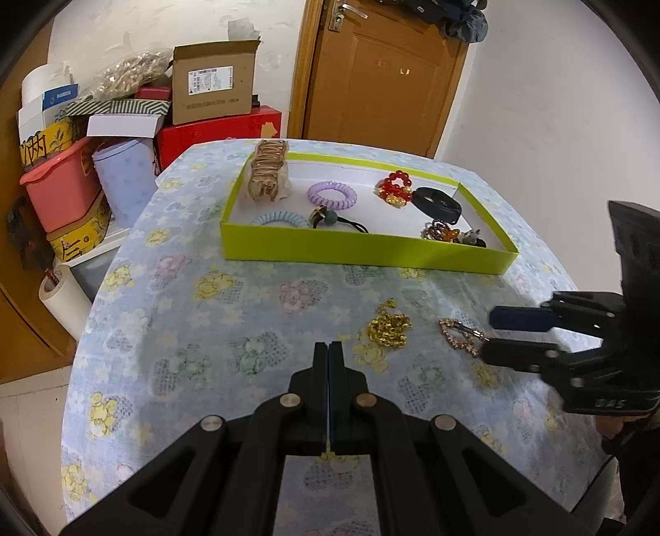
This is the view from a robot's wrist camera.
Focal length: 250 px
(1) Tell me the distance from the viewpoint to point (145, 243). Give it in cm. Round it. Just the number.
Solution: 18
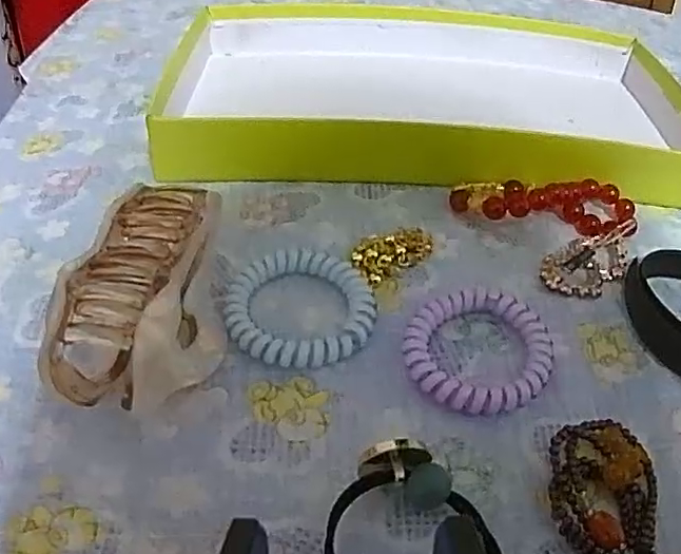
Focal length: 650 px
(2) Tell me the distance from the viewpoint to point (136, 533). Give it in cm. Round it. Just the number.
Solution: 17
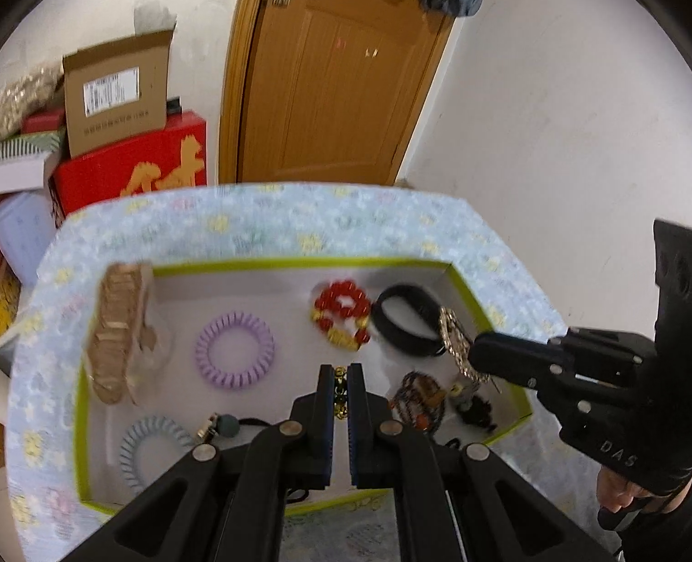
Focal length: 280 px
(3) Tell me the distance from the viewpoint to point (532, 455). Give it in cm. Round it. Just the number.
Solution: 16
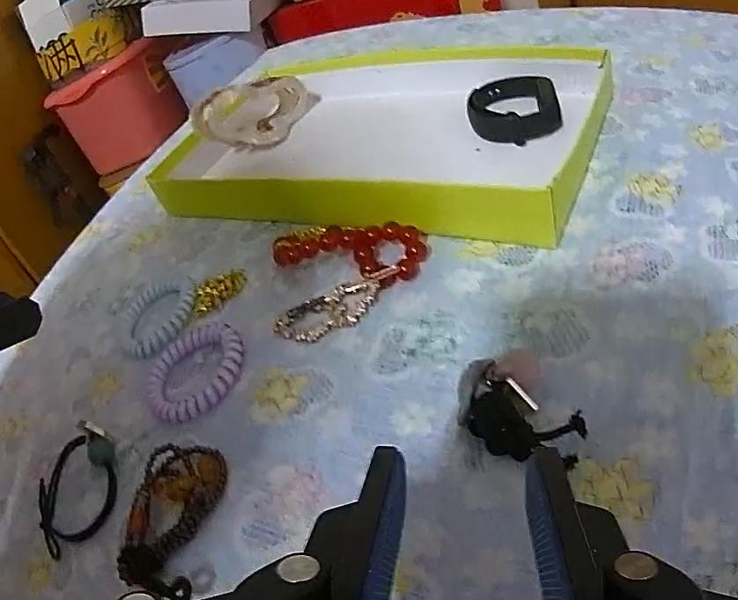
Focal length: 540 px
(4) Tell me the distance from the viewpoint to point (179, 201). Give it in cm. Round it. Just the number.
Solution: 35
